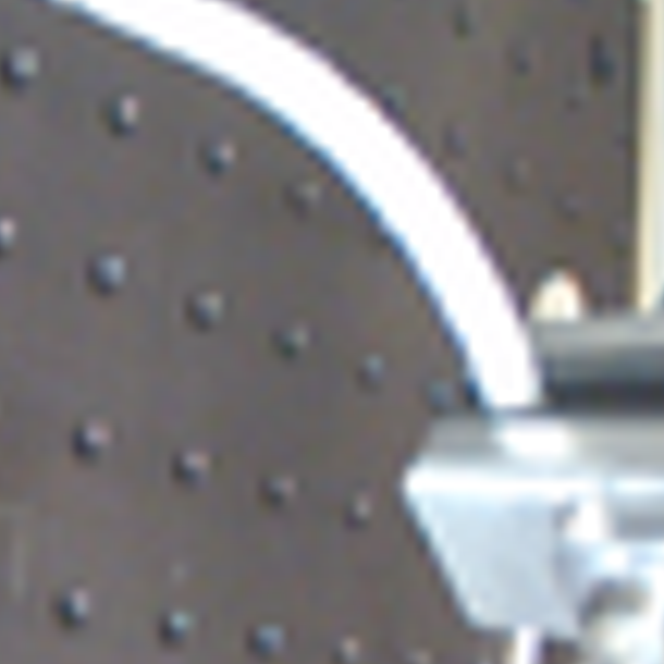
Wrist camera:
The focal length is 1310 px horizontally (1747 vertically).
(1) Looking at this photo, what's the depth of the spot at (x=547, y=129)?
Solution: 35 centimeters
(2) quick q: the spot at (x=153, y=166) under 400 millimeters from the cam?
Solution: yes
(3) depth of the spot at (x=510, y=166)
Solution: 34 centimeters
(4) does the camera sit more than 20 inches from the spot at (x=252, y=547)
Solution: no
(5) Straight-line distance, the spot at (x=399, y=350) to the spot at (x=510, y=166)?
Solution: 6 centimeters
